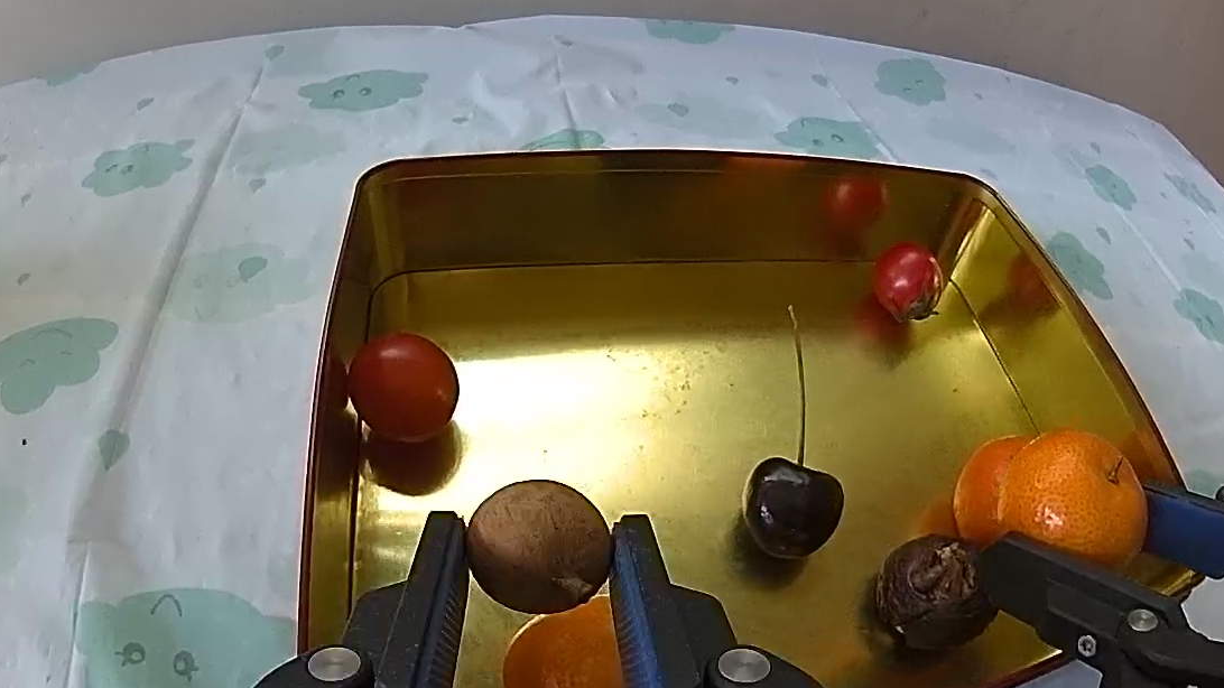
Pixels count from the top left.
In the picture, if the red tomato near (404, 381) slid a little to the left, would the sideways gap between the red tomato near (404, 381) and the small red fruit near (908, 276) widen? -> yes
If you cut out the small brown fruit near (540, 544) and the small red fruit near (908, 276) and pasted them in a row reversing their left-to-right order, which would be leftmost, the small red fruit near (908, 276) or the small brown fruit near (540, 544)? -> the small red fruit
If the small brown fruit near (540, 544) were picked up and set down right beside the dark cherry near (789, 503), would it have moved mostly away from the camera or toward the camera? -> away from the camera
Would cropping away the right half of the photo leave the red tomato near (404, 381) in it? -> yes
If both were identical tools, which would look larger to this wrist camera, the dark cherry near (789, 503) or the small brown fruit near (540, 544)? -> the small brown fruit
Between the dark cherry near (789, 503) and the small brown fruit near (540, 544), which would min() with key set to pixel x return, the small brown fruit near (540, 544) or the dark cherry near (789, 503)? -> the small brown fruit
